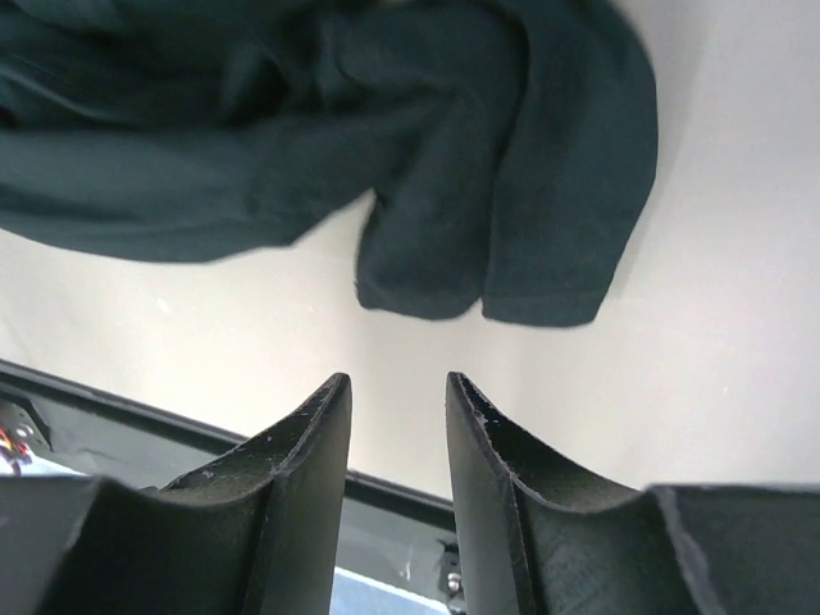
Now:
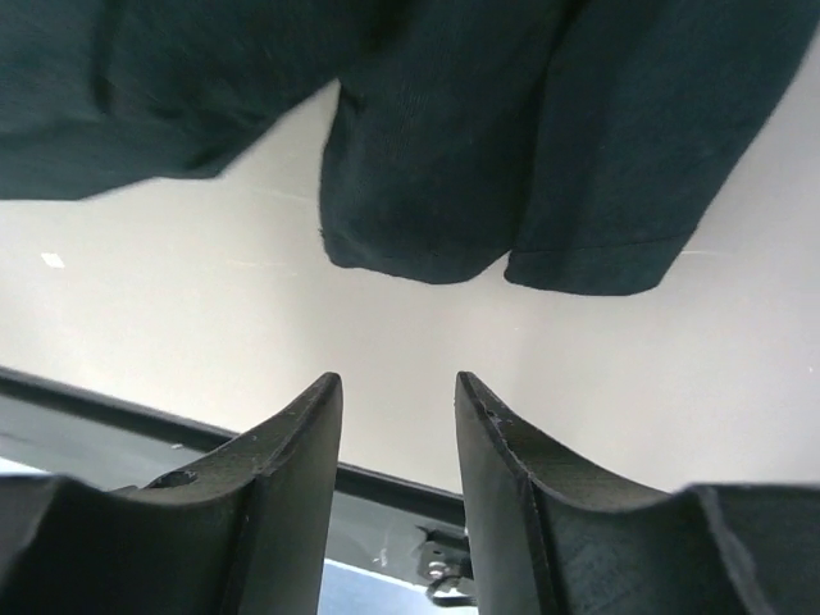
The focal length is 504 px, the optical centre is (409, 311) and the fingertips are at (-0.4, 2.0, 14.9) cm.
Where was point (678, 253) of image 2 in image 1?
[603, 298]
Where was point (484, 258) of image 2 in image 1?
[465, 300]
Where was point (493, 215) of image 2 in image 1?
[464, 271]
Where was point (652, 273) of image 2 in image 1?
[583, 311]
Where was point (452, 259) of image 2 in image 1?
[443, 301]
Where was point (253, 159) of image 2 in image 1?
[316, 236]
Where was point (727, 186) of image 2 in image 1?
[626, 254]
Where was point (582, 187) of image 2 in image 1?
[521, 254]
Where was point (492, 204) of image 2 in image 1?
[463, 264]
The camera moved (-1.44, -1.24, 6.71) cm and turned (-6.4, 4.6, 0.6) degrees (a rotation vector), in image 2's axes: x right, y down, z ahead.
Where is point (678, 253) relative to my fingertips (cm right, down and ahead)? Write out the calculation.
Match in image 1: (603, 298)
Lens distortion: small
With the camera's turn undone = (603, 298) rotated by (6.4, -4.6, -0.6) degrees = (559, 241)
Shift in x = 559 - 678 = -119 px
Pixels from centre = 559 - 409 = 150 px
Depth = (focal length * move right - pixels from centre * move ahead) / shift = (504 * (-1.44) - 150 * 6.71) / (-119) = (-725.76 - 1006.5) / (-119) = -1732.26 / (-119) = 14.6 cm
Right of the camera = (x - centre x) * depth / focal length = (678 - 409) * 14.6 / 504 = 7.8 cm
Down from the camera = (y - centre y) * depth / focal length = (253 - 311) * 14.6 / 504 = -1.7 cm
Offset = (right, down, depth) - fingertips = (7.8, -1.7, 14.6) - (-0.4, 2.0, 14.9) = (8.2, -3.7, -0.3) cm
Between the fingers? no
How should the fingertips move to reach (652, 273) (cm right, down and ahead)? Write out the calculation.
Match in image 1: (583, 311)
Lens distortion: small
With the camera's turn undone = (583, 311) rotated by (6.4, -4.6, -0.6) degrees = (539, 254)
Shift in x = 539 - 652 = -113 px
Pixels from centre = 539 - 409 = 130 px
Depth = (focal length * move right - pixels from centre * move ahead) / shift = (504 * (-1.44) - 130 * 6.71) / (-113) = (-725.76 - 872.3) / (-113) = -1598.06 / (-113) = 14.1 cm
Right of the camera = (x - centre x) * depth / focal length = (652 - 409) * 14.1 / 504 = 6.8 cm
Down from the camera = (y - centre y) * depth / focal length = (273 - 311) * 14.1 / 504 = -1.1 cm
Offset = (right, down, depth) - fingertips = (6.8, -1.1, 14.1) - (-0.4, 2.0, 14.9) = (7.2, -3.1, -0.8) cm
Between the fingers? no
